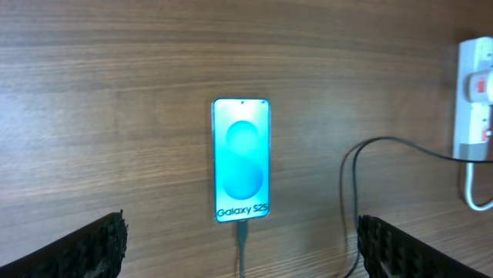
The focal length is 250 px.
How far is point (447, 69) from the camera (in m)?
0.42
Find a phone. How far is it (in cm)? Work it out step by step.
Location: (240, 114)
Edges: (241, 99), (241, 219)
Apparent span = 219 − 99 = 120 px
Physical span ≈ 14.4 cm
Distance from the camera = focal length × physical span / apparent span = 250 × 14.4 / 120 = 30.0 cm
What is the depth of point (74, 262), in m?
0.07
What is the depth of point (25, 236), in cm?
23.7
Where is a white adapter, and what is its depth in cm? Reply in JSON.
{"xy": [474, 74], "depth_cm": 39.6}
